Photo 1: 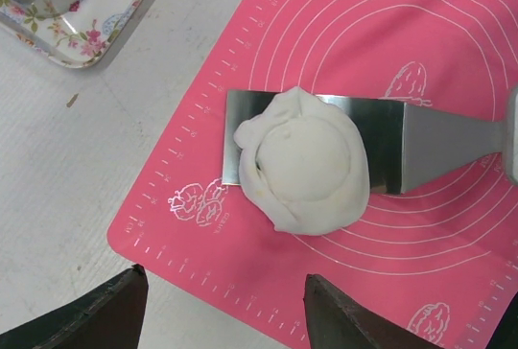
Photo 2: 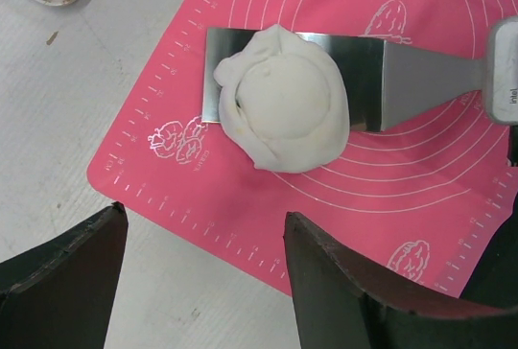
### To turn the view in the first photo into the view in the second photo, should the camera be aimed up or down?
down

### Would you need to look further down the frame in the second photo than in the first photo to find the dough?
no

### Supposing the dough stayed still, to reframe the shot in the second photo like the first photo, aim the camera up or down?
up

